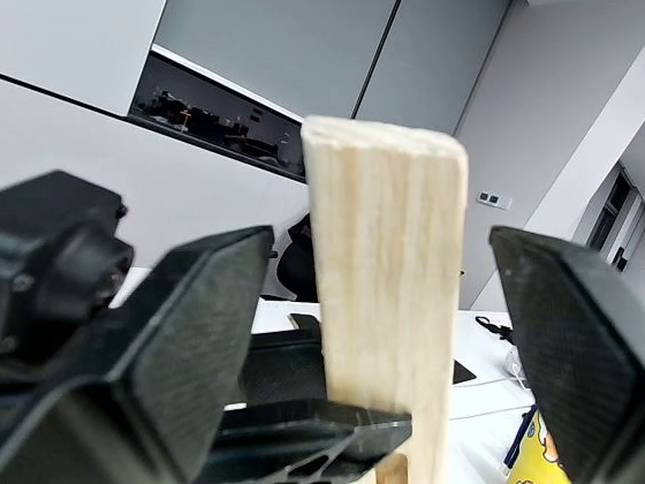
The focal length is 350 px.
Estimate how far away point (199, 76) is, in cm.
159.4
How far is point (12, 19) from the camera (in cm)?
113.8
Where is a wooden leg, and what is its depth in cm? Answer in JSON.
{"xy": [387, 183], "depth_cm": 8.6}
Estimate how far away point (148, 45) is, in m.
1.392
